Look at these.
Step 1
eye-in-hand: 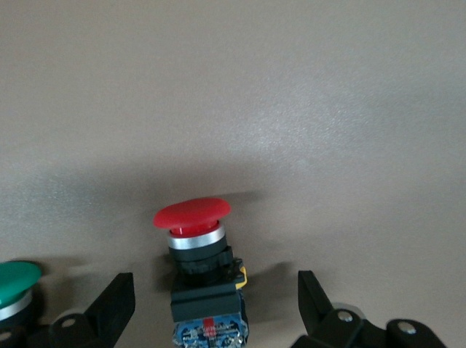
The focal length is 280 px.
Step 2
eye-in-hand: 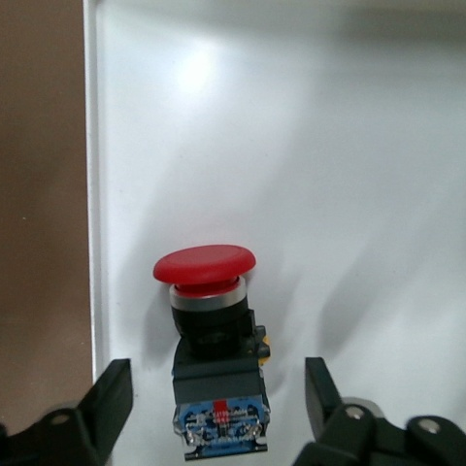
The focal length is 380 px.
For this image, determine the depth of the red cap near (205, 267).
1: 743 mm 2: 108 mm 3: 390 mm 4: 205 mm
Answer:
4
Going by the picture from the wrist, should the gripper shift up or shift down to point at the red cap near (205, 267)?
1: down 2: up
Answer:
2
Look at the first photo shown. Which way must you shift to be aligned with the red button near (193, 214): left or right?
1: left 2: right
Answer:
1
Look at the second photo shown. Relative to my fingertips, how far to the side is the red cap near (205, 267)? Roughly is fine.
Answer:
9 mm to the left
